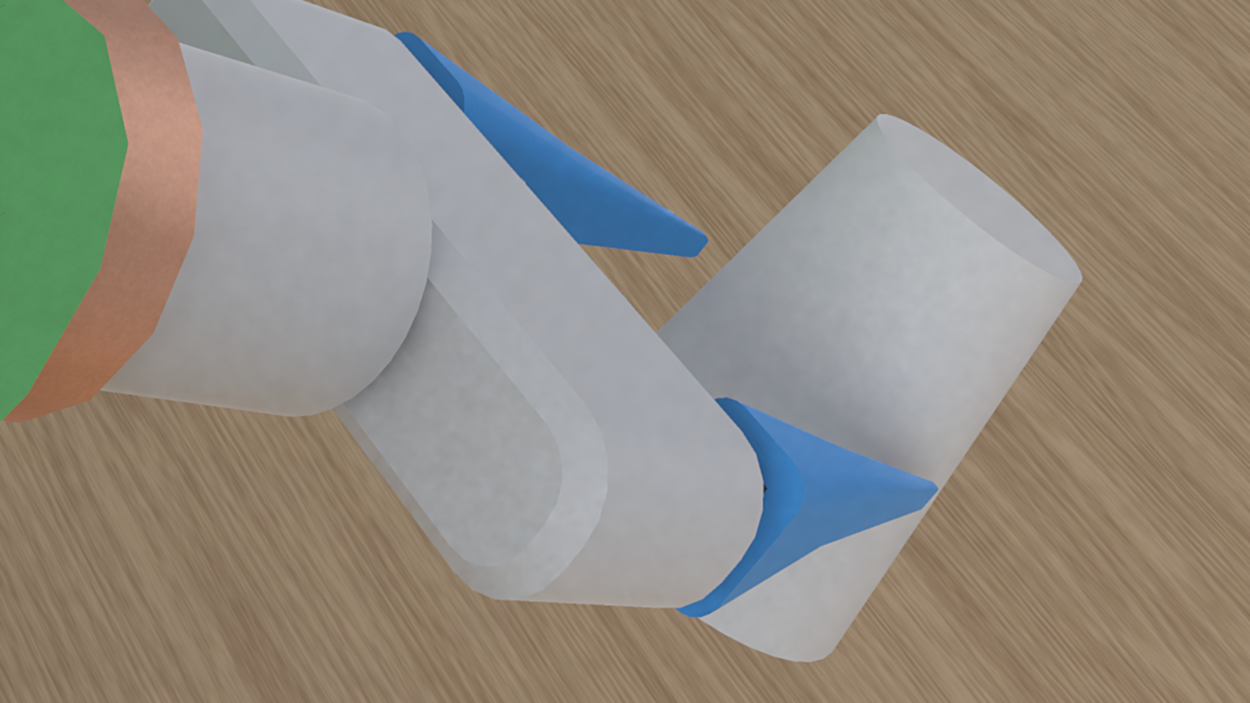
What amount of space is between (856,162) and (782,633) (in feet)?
0.345

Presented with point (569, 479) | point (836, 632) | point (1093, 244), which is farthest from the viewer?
point (1093, 244)

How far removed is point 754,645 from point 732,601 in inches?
0.51

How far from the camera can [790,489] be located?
1.303 feet

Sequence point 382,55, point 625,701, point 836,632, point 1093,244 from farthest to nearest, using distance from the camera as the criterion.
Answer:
point 1093,244, point 625,701, point 836,632, point 382,55

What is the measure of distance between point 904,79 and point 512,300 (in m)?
2.069

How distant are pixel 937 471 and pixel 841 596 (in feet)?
0.116

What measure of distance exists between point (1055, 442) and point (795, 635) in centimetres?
156.2

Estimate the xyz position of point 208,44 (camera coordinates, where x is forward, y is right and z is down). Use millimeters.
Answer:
(407, -74, -54)

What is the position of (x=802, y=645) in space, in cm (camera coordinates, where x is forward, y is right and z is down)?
(51.4, 4.0, 6.6)

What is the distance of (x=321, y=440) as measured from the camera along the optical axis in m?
1.879

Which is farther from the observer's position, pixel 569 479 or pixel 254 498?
pixel 254 498

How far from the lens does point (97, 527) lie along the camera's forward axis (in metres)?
1.771

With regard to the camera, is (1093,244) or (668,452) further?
(1093,244)

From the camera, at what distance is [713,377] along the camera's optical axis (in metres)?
0.499

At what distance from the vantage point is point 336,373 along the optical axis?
363mm

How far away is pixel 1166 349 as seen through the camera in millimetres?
2156

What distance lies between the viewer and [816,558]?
19.74 inches

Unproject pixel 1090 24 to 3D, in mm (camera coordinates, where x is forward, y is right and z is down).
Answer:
(2538, 515, -361)

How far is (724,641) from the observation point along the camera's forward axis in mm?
1799

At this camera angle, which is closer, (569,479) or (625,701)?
(569,479)

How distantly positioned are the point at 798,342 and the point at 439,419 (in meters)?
0.143

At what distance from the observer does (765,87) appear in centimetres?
234.5
